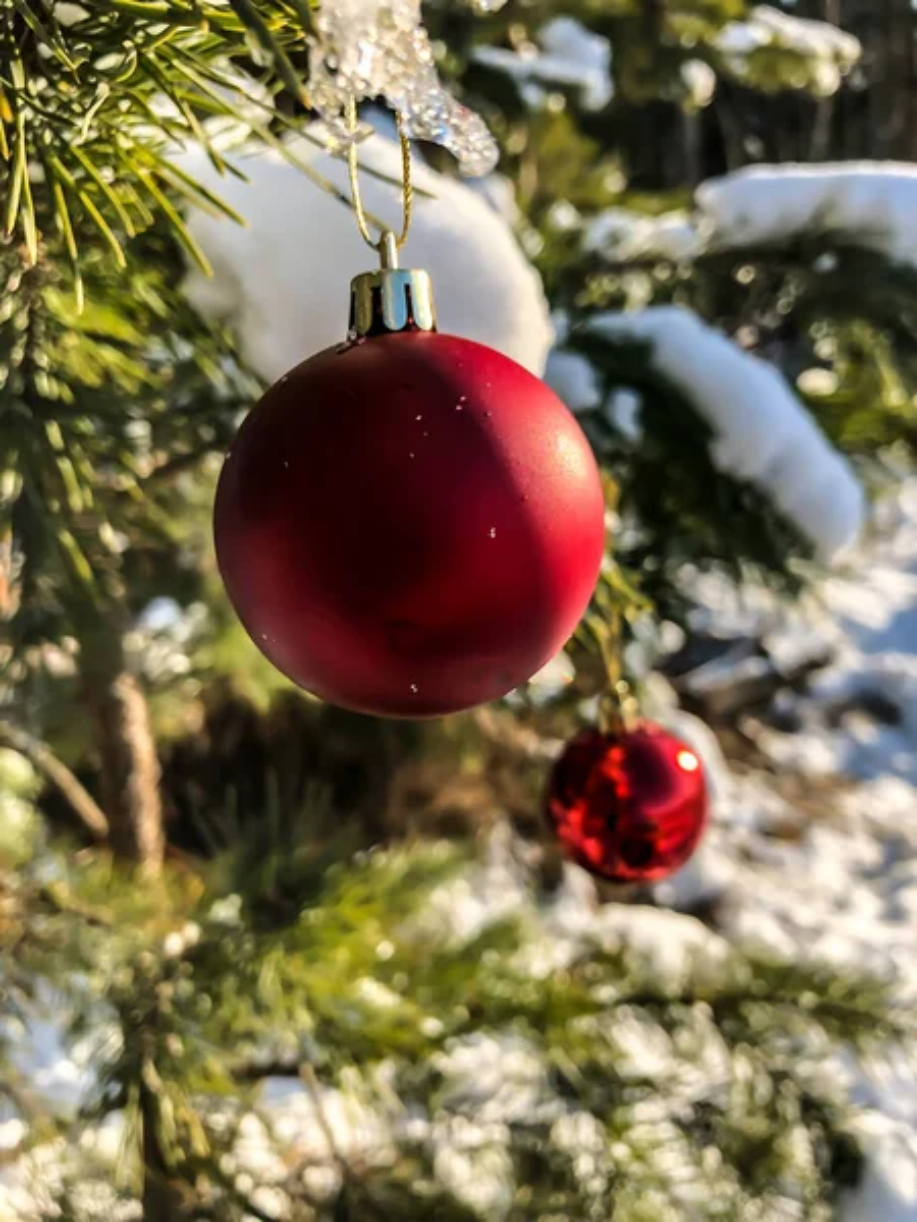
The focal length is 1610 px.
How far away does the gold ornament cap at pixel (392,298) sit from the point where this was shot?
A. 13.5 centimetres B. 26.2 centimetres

B.

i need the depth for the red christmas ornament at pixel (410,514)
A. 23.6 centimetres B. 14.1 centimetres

A.

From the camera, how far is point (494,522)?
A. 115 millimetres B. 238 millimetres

B.

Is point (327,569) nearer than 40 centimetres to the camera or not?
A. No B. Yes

B.

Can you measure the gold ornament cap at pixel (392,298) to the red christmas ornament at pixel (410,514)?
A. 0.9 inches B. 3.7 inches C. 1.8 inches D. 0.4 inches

C.

